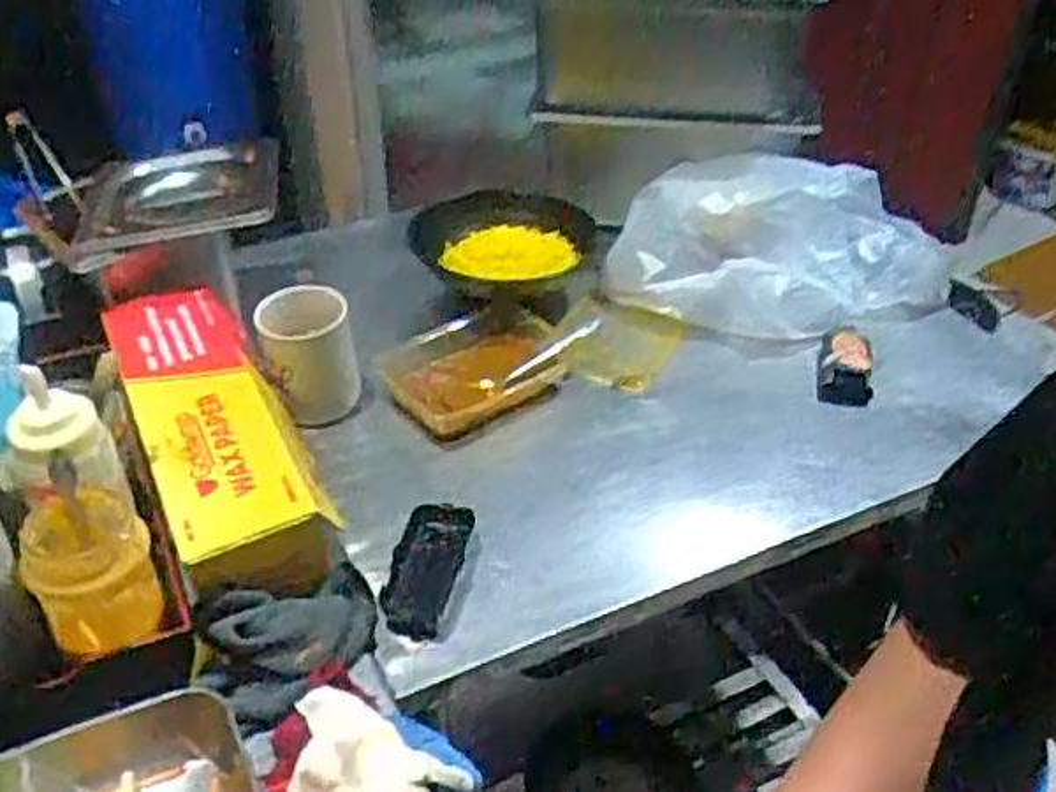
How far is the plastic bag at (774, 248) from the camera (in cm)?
108.0
